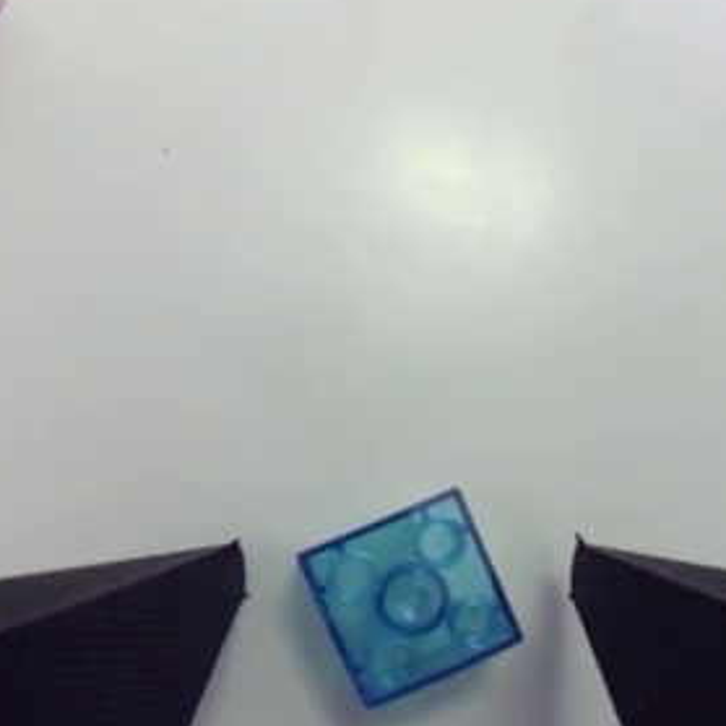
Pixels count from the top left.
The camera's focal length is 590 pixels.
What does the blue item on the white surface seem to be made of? It seems to be made of see-through plastic.
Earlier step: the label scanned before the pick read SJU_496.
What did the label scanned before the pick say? The label read SJU_496.
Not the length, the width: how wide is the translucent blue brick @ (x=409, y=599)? 31 millimetres.
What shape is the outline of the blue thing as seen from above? Its outline is roughly square.
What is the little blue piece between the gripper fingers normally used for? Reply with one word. Building
